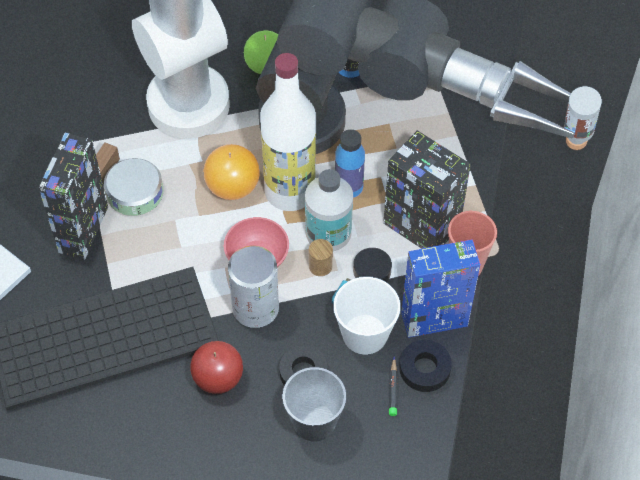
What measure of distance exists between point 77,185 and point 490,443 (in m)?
1.145

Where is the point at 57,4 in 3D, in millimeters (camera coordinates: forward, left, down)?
(2229, 428, -384)

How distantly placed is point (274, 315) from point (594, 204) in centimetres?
120.4

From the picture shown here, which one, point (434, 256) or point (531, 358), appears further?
point (531, 358)

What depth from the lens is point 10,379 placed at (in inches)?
73.13

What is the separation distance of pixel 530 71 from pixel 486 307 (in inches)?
39.55

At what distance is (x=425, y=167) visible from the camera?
6.118 feet

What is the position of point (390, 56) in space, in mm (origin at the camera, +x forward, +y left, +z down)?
(1880, -97, -252)

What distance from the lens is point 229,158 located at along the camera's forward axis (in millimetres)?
1978

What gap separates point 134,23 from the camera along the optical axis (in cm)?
195.5

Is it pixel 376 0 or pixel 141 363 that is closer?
pixel 141 363

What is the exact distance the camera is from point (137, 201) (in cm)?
198.7

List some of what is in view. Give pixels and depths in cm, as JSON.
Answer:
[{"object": "box", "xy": [439, 288], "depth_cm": 180.7}]

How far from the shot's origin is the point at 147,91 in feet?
6.876

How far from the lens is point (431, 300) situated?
6.009ft

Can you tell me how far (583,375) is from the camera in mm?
2532

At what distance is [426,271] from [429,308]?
0.318 ft

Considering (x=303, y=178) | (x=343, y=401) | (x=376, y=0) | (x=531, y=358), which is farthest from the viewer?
(x=531, y=358)
